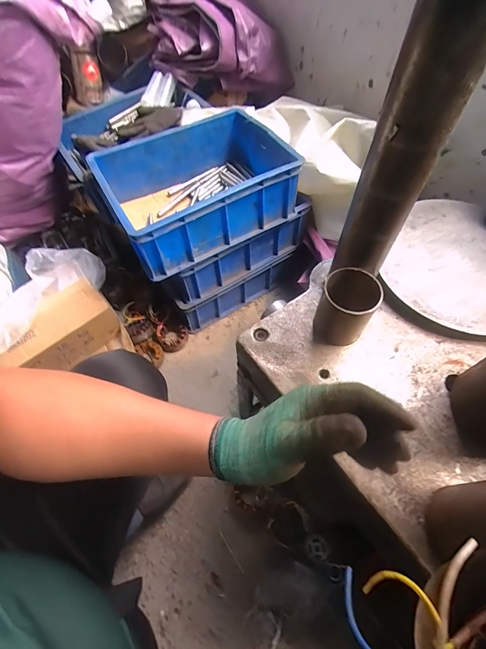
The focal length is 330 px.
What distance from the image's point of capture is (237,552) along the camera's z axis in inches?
27.06

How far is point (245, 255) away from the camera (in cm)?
85.3

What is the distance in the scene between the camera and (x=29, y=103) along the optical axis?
0.673 m

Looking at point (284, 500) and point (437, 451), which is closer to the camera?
point (437, 451)

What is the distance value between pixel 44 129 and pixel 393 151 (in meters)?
0.772

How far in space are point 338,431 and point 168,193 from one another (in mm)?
785

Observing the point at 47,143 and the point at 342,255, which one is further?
the point at 47,143

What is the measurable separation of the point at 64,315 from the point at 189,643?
0.702 metres

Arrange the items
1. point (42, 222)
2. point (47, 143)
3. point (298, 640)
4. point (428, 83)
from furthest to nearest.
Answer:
point (42, 222) > point (47, 143) > point (298, 640) > point (428, 83)

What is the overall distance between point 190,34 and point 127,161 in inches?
16.92

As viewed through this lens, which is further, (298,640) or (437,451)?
(298,640)

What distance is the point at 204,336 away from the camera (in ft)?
3.164

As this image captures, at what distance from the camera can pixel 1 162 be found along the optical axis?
28.66 inches

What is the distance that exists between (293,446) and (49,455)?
22.5 centimetres

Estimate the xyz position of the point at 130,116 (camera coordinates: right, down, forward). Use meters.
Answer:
(-0.318, -0.588, 0.923)

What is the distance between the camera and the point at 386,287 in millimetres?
485

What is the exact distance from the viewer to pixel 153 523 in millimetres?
725

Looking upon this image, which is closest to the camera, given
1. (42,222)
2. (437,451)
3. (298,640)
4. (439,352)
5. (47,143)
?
(437,451)

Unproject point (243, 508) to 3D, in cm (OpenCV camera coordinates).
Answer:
(0.1, 40.5, 71.9)

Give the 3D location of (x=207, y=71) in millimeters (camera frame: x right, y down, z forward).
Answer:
(-96, -693, 897)

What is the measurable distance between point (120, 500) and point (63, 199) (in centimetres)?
96.1

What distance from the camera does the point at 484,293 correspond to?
1.539 ft

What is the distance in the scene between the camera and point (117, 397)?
0.328m
